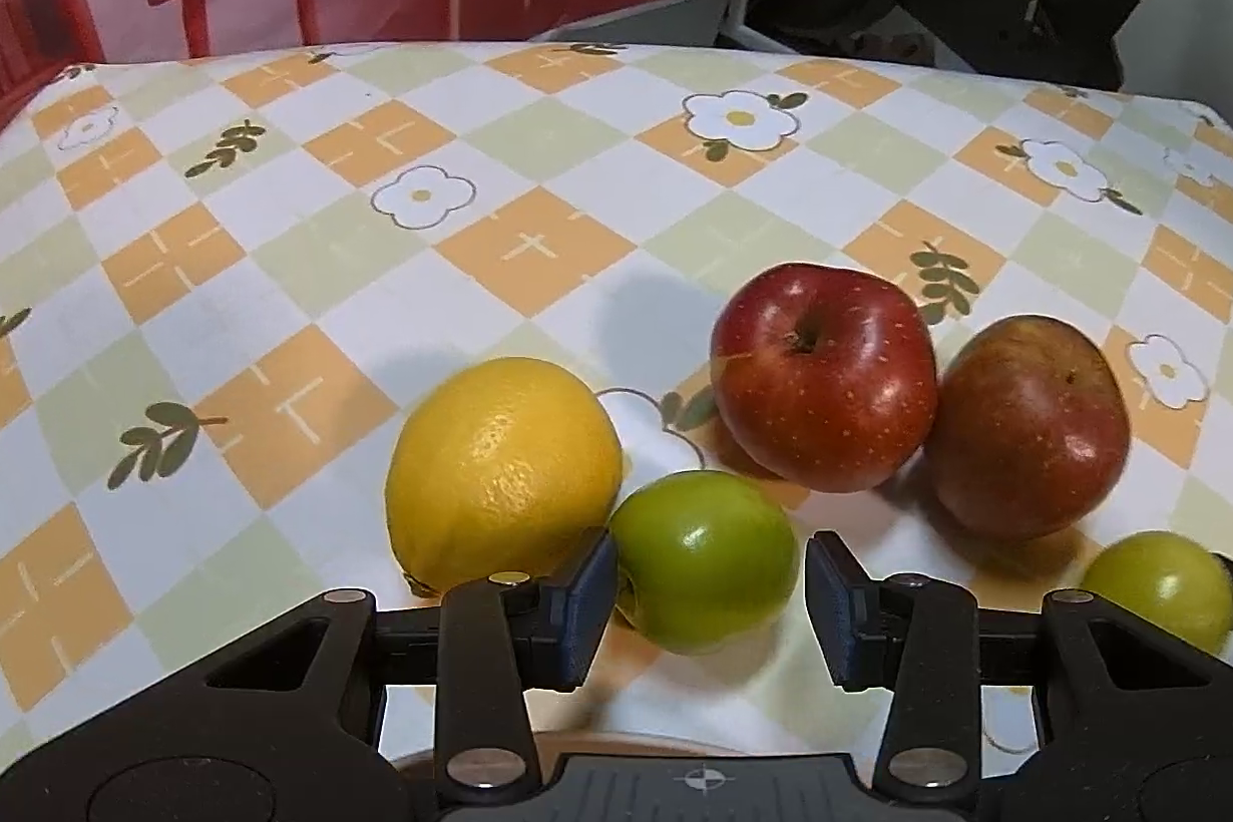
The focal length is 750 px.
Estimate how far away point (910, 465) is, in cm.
23.3
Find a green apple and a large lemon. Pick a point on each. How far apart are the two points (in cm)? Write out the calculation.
Green apple: at (708, 549), depth: about 15.0 cm
Large lemon: at (507, 463), depth: about 16.2 cm
Gap in the image plane: about 4.7 cm
Depth gap = 16.2 - 15.0 = 1.2 cm
Straight-line distance = sqrt(gap in the image plane^2 + depth gap^2) = sqrt(4.7^2 + 1.2^2) = 4.9 cm
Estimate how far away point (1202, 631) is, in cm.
15.0
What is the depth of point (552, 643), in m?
0.10
